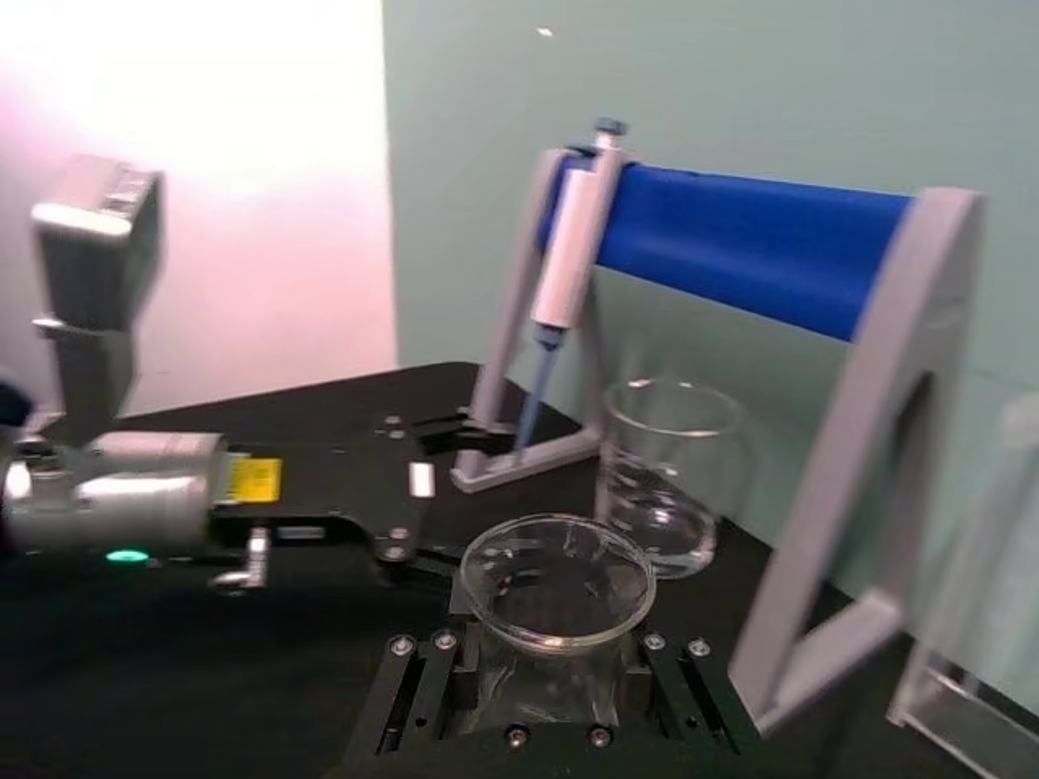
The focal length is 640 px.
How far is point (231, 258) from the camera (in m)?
0.889
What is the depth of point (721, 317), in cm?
48.8
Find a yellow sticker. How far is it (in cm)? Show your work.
Pixel: (254, 477)
Opposite edges: (231, 480), (280, 480)
Span in the image = 280 - 231 = 49 px
True span ~ 2.1 cm
Distance from the camera = focal length * true span / span in the image = 640 * 2.1 / 49 = 27.4 cm
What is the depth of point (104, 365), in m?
0.213
